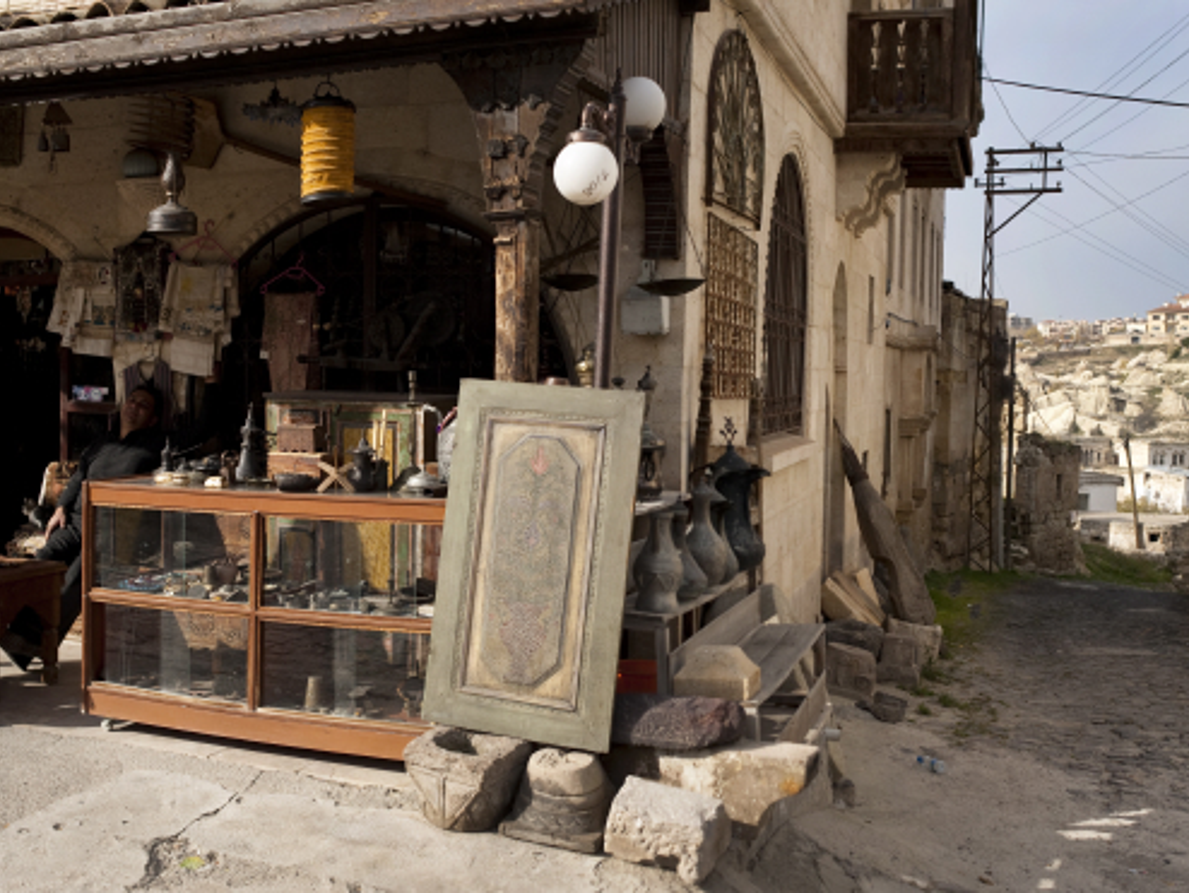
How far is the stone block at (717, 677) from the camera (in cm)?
456.2
